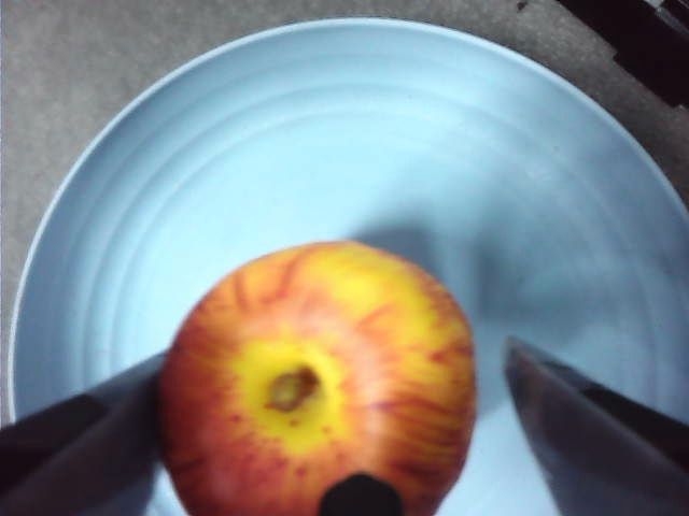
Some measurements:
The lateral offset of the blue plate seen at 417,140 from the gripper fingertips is 0.8 in to the right.
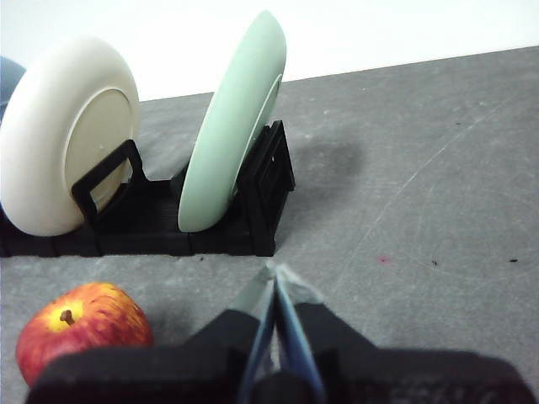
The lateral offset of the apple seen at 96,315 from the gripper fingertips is 4.0 in to the left.
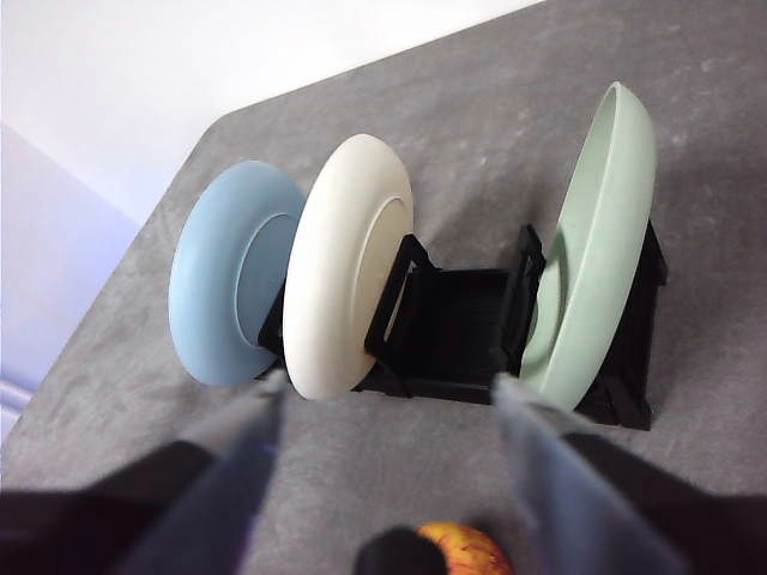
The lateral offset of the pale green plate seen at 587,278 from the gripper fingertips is 3.2 in to the right.
